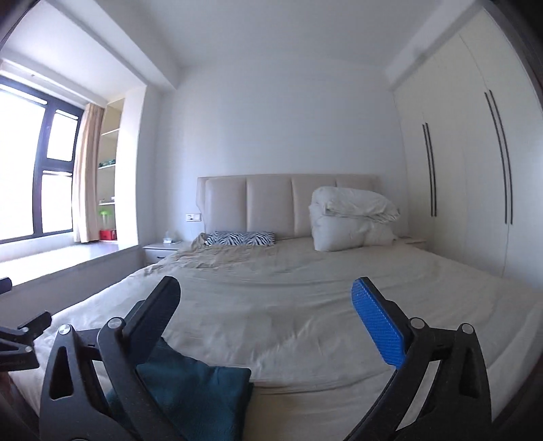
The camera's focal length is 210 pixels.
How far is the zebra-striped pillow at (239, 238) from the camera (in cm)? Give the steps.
True span ≈ 67.8 cm
Opposite edges: (206, 238), (274, 238)
Span in the image = 274 - 206 = 68 px
Distance from the camera = focal length * true span / span in the image = 210 * 67.8 / 68 = 209.4 cm
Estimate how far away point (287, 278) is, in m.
1.069
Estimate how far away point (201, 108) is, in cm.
226.1
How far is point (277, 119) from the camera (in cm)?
219.0
